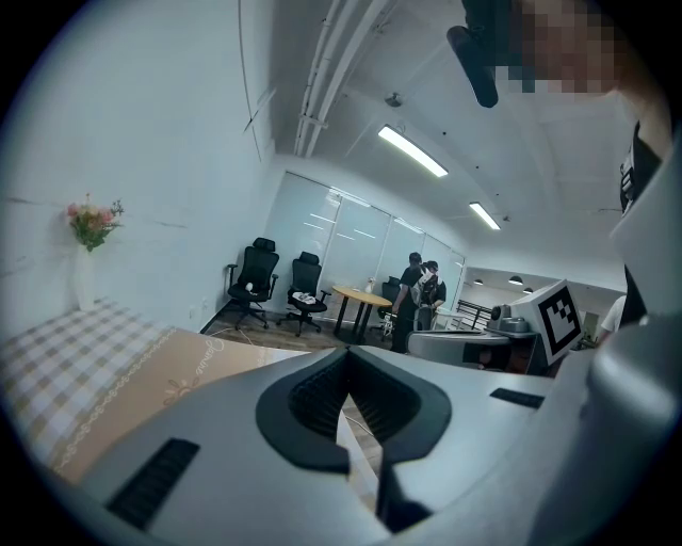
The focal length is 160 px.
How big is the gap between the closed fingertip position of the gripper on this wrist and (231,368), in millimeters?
448

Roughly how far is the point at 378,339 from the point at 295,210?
2615 millimetres

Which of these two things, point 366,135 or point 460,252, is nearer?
point 366,135

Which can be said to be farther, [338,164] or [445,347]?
[338,164]

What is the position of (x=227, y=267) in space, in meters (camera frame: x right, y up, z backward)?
(-1.504, 0.026, -1.805)

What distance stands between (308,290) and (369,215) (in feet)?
5.897

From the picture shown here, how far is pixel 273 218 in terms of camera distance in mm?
2414

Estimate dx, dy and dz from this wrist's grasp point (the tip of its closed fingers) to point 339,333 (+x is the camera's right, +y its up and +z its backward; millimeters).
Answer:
(-88, -990, -2393)

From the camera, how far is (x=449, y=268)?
3.887m

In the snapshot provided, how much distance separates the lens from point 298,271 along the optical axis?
8.009 ft

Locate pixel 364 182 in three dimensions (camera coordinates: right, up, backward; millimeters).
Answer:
(401, 1683, -2896)

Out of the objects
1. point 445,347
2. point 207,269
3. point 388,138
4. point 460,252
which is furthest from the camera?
point 460,252

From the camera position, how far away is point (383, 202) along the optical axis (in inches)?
120.70

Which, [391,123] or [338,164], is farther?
[338,164]

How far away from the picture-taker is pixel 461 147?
2.168 m

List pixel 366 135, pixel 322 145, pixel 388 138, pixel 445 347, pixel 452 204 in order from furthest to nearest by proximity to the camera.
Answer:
pixel 452 204 > pixel 322 145 > pixel 366 135 > pixel 388 138 > pixel 445 347

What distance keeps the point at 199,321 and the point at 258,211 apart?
1781mm

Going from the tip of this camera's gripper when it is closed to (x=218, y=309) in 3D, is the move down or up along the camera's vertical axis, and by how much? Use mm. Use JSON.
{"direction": "down", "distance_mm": 479}

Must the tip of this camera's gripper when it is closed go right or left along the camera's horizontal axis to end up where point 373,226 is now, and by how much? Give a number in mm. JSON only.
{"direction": "right", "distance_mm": 560}

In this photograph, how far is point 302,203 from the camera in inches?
100.67

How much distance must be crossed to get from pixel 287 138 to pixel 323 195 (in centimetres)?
127.1

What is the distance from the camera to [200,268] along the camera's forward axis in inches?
44.02

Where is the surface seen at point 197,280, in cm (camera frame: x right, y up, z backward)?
(-126.1, -10.2, -109.8)

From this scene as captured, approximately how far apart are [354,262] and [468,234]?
389.2 centimetres

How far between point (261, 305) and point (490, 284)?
18.862 ft

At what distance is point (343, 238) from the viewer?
2862 millimetres

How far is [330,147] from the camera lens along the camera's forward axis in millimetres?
2558
